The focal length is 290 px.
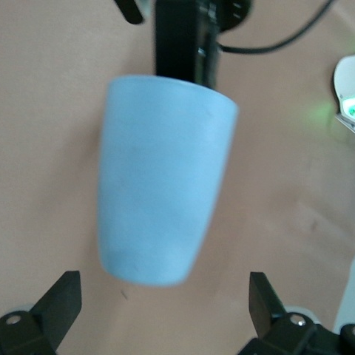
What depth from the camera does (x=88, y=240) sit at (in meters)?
0.477

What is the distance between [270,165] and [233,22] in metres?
0.418

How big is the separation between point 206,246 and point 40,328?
0.462 m

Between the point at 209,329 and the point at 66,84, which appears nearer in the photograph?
the point at 66,84

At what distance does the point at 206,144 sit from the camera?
17.5cm

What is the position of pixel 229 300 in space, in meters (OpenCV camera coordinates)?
(0.104, 0.246, 0.570)

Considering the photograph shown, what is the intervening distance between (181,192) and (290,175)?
53.3 centimetres

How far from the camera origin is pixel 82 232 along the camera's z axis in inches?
18.67

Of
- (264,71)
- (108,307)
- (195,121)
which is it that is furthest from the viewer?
(264,71)

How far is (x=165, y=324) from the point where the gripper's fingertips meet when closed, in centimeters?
41.1

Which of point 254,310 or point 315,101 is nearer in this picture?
point 254,310

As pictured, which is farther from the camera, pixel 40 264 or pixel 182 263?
pixel 40 264

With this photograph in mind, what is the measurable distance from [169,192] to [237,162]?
0.439 meters

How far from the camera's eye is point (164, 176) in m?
0.171

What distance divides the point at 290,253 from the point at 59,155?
0.518 meters

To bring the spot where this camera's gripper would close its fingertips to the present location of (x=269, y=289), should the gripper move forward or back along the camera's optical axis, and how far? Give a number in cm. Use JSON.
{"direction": "back", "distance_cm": 3.6}

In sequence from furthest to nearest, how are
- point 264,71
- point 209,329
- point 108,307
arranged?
1. point 264,71
2. point 209,329
3. point 108,307

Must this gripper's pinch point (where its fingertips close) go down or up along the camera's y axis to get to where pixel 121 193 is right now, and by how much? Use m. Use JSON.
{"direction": "up", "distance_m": 0.054}

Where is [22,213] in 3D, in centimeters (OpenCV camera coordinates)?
(-24.0, 5.5, 44.3)

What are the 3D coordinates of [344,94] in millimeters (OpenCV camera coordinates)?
(407, -201, 687)

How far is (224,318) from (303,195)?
0.322 m

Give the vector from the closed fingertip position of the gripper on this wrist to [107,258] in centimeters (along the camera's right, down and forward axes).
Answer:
(-3.8, -1.2, 2.2)

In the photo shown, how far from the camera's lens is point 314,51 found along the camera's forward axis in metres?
0.683

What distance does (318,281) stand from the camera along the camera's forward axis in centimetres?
66.1

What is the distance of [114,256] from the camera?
7.15 inches

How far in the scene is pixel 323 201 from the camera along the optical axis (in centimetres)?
67.6

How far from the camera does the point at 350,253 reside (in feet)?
2.307
